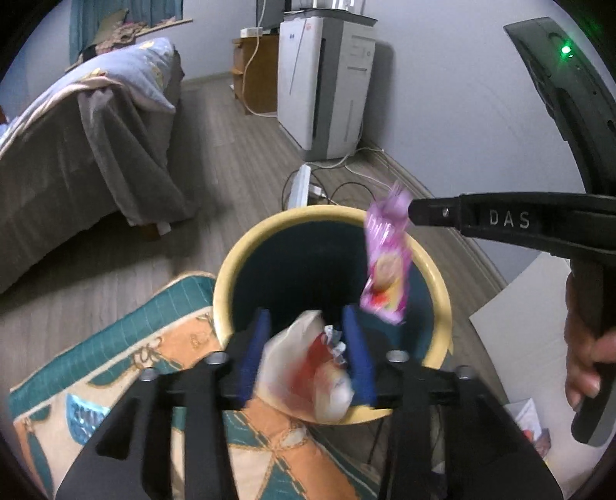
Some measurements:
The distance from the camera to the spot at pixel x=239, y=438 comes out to 6.3 inches.
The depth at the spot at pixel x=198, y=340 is 8.5 inches.
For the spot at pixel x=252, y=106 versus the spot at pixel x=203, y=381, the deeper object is the spot at pixel x=252, y=106.
